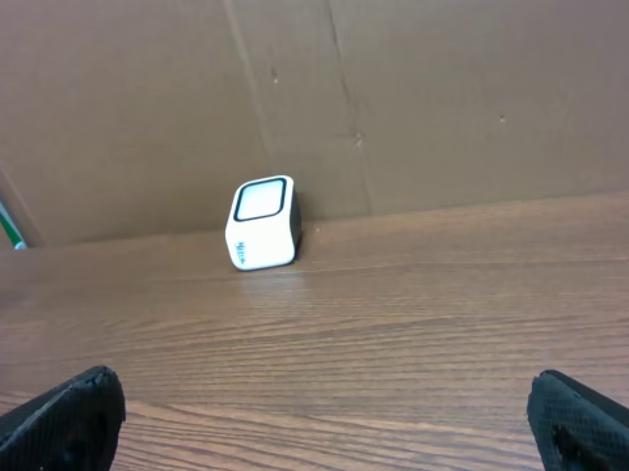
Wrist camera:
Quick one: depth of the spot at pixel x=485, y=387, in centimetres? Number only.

30.8

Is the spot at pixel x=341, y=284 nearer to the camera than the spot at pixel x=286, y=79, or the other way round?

spot at pixel x=341, y=284

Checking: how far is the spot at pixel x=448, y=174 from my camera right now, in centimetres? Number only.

58.6

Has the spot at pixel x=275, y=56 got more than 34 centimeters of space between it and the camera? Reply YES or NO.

YES

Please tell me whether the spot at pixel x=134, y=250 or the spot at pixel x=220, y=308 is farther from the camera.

spot at pixel x=134, y=250

